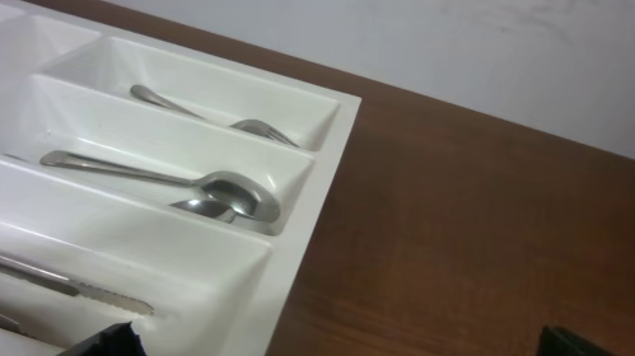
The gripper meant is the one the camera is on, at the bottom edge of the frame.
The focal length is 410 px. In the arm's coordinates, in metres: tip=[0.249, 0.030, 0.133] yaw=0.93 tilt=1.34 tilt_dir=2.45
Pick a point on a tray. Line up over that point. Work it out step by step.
Tray: pixel (37, 69)
Where the gripper would land: below the picture
Error right in the picture ~ -0.236 m
Error up in the picture ~ 0.280 m
Picture right, in the arm's axes = (cos(yaw), sin(yaw)) = (cos(0.93), sin(0.93)) = (0.598, 0.802)
Picture up, in the arm's axes = (-sin(yaw), cos(yaw)) = (-0.802, 0.598)
Move = error right * picture right + error up * picture up = -0.236 * (0.598, 0.802) + 0.280 * (-0.802, 0.598) = (-0.366, -0.022) m
Target = tip + move = (0.249, 0.030) + (-0.366, -0.022) = (-0.117, 0.008) m
Distance to move = sqrt((-0.366)**2 + (-0.022)**2) = 0.367 m
Lined up already (within 0.02 m)? 0.367 >= 0.02, so no
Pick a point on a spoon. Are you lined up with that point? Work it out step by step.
Spoon: pixel (224, 184)
Where the gripper would land: below the picture
Error right in the picture ~ -0.064 m
Error up in the picture ~ 0.212 m
Picture right, in the arm's axes = (cos(yaw), sin(yaw)) = (cos(0.93), sin(0.93)) = (0.598, 0.802)
Picture up, in the arm's axes = (-sin(yaw), cos(yaw)) = (-0.802, 0.598)
Move = error right * picture right + error up * picture up = -0.064 * (0.598, 0.802) + 0.212 * (-0.802, 0.598) = (-0.208, 0.075) m
Target = tip + move = (0.249, 0.030) + (-0.208, 0.075) = (0.041, 0.105) m
Distance to move = sqrt((-0.208)**2 + 0.075**2) = 0.221 m
Lined up (within 0.02 m)? 0.221 >= 0.02, so no
